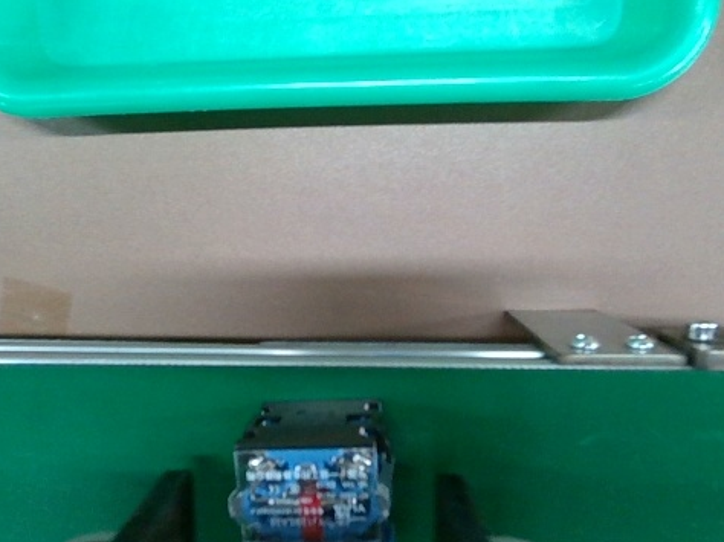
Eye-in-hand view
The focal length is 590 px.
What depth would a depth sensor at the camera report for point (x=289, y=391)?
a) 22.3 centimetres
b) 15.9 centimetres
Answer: b
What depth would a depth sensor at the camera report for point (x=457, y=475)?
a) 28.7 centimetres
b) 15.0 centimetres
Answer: b
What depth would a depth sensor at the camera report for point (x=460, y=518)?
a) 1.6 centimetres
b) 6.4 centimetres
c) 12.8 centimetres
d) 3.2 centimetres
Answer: c
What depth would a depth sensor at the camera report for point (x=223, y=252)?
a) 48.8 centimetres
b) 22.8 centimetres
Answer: b
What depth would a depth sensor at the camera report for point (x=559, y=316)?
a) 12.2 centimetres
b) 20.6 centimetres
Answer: b
